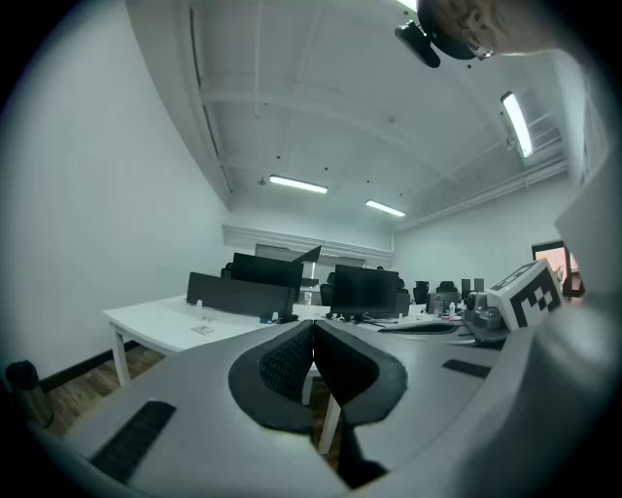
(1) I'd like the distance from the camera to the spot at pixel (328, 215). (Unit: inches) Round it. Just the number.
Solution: 172
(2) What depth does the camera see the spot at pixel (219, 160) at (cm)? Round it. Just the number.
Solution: 273
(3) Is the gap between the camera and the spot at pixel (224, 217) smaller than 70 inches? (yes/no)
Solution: no
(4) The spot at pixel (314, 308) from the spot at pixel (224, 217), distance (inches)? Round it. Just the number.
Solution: 138
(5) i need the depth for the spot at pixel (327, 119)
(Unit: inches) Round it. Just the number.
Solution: 78
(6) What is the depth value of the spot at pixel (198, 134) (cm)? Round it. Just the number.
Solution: 167
